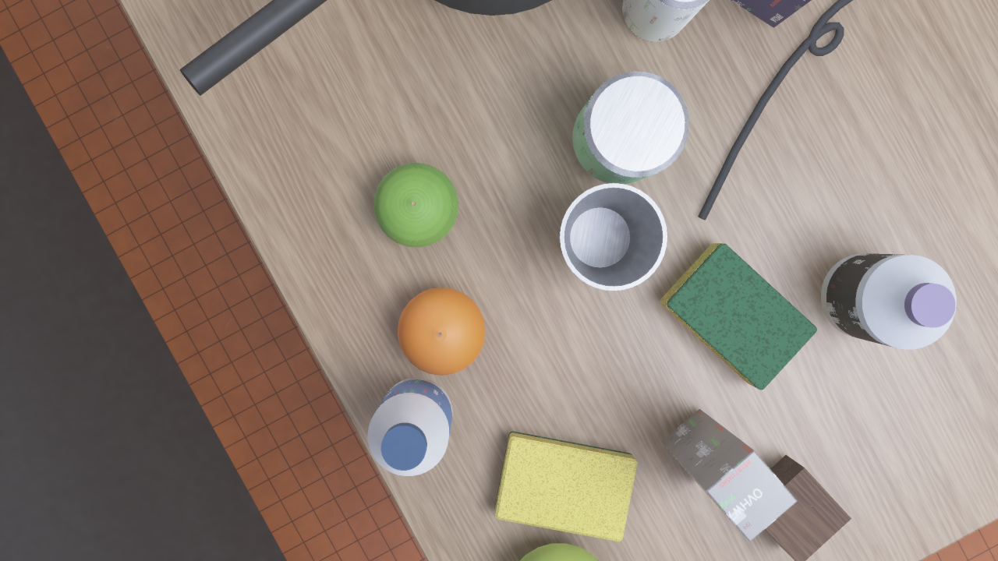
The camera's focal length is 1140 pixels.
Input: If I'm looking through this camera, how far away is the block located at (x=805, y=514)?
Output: About 0.864 meters
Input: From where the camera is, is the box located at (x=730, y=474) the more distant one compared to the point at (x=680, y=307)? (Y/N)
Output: N
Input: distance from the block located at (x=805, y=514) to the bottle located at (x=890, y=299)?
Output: About 0.182 meters
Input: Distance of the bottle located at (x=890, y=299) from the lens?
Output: About 0.795 meters
